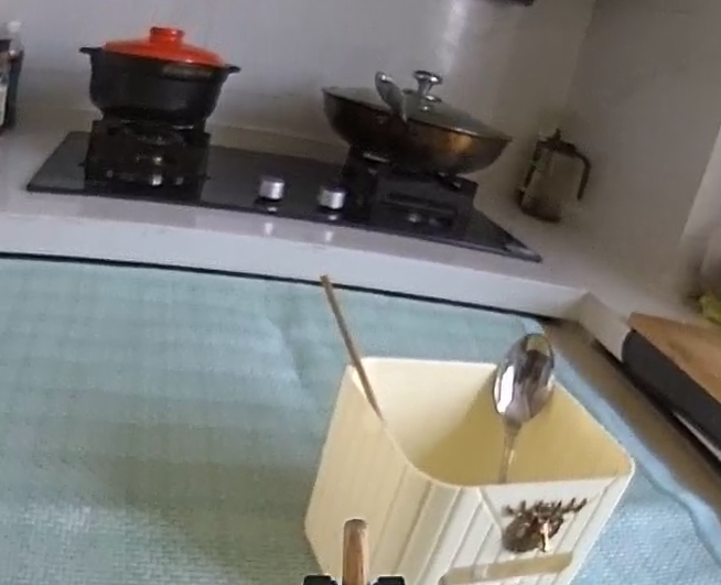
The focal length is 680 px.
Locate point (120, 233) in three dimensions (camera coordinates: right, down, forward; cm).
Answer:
(-27.6, -7.6, 76.0)

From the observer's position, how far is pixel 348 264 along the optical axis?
2.800 feet

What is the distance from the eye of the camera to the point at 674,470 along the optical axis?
65.7cm

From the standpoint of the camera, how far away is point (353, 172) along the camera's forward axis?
3.867 feet

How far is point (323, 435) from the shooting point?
22.05 inches

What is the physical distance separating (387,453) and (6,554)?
0.24m

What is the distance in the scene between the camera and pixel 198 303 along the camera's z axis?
0.72 m

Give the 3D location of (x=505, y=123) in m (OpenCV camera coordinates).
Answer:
(0.316, -0.380, 1.459)

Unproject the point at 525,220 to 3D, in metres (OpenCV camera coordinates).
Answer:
(0.324, -0.149, 1.327)

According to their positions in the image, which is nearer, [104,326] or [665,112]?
[104,326]

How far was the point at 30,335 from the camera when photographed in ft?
1.94

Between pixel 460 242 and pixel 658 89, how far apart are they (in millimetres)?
556

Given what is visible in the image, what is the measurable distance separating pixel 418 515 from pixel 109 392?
320mm

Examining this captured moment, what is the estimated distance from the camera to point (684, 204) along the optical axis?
3.571ft

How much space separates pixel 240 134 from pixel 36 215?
2.114 ft

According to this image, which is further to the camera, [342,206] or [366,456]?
[342,206]

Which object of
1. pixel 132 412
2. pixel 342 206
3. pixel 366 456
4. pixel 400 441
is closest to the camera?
pixel 366 456

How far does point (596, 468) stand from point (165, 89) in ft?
2.63

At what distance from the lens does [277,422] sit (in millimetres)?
559

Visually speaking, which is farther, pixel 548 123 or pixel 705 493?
pixel 548 123

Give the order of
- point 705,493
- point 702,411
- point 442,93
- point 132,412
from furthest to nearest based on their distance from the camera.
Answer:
1. point 442,93
2. point 702,411
3. point 705,493
4. point 132,412

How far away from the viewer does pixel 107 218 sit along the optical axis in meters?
0.76

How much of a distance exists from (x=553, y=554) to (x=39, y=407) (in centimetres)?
39.6
